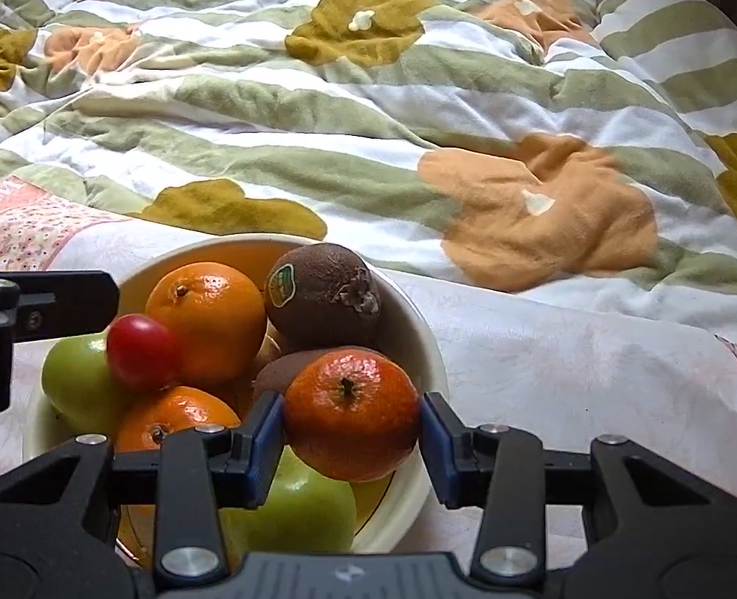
Does point (218, 135) appear closer to the camera than the floral tablecloth near (595, 366) in this picture?
1) Yes
2) No
2
How much distance separates the camera from the mandarin near (349, 415)?
1) 605 mm
2) 58 mm
3) 276 mm
4) 126 mm
4
Please tell me the depth of point (86, 493) as seen from the camera.
1) 70 mm
2) 35 mm
1
For the fuzzy brown kiwi near (325, 295) and point (45, 105), whose distance to the camera is larger?
1) point (45, 105)
2) the fuzzy brown kiwi near (325, 295)
1
Find the depth of point (89, 60).
1) 1801 mm
2) 885 mm
2
